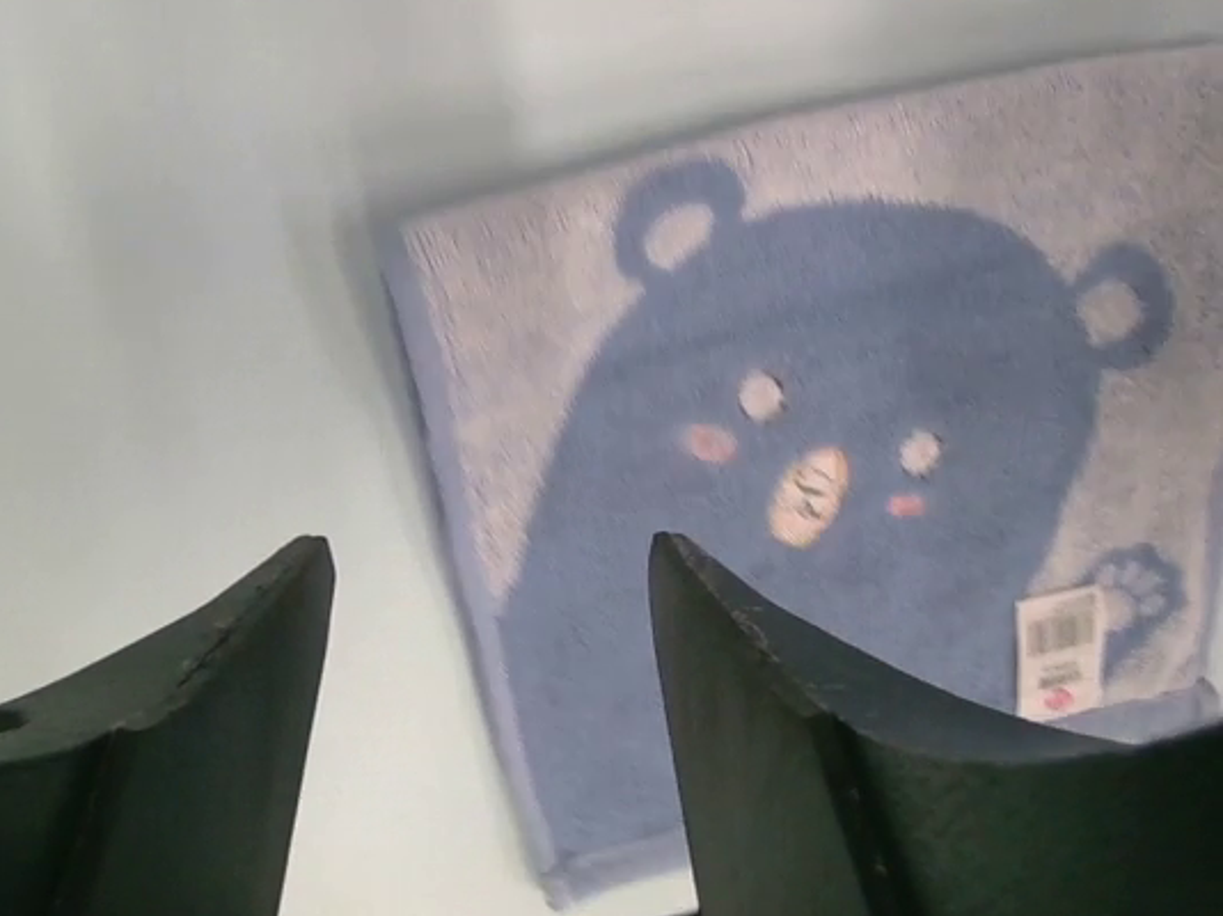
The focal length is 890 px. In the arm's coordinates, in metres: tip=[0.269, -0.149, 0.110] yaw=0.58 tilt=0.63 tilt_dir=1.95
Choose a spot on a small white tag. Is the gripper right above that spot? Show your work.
Small white tag: pixel (1063, 626)
Spot straight below the gripper: (428, 430)
Offset right in the picture ≈ 0.205 m
Offset up in the picture ≈ -0.074 m
Picture right, in the arm's axes = (cos(yaw), sin(yaw)) = (cos(0.58), sin(0.58)) = (0.836, 0.548)
Picture up, in the arm's axes = (-sin(yaw), cos(yaw)) = (-0.548, 0.836)
Move = offset right × picture right + offset up × picture up = 0.205 × (0.836, 0.548) + (-0.074) × (-0.548, 0.836) = (0.212, 0.050) m
Target = tip + move = (0.269, -0.149) + (0.212, 0.050) = (0.481, -0.099) m
Length of the move = √(0.212² + 0.050²) = 0.218 m
Lined up (within 0.02 m)? 0.218 ≥ 0.02, so no
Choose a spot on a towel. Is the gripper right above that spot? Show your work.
Towel: pixel (889, 349)
Spot straight below the gripper: (428, 430)
Offset right in the picture ≈ 0.127 m
Offset up in the picture ≈ 0.019 m
Picture right, in the arm's axes = (cos(yaw), sin(yaw)) = (cos(0.58), sin(0.58)) = (0.836, 0.548)
Picture up, in the arm's axes = (-sin(yaw), cos(yaw)) = (-0.548, 0.836)
Move = offset right × picture right + offset up × picture up = 0.127 × (0.836, 0.548) + 0.019 × (-0.548, 0.836) = (0.096, 0.085) m
Target = tip + move = (0.269, -0.149) + (0.096, 0.085) = (0.365, -0.064) m
Length of the move = √(0.096² + 0.085²) = 0.128 m
Lined up (within 0.02 m)? 0.128 ≥ 0.02, so no
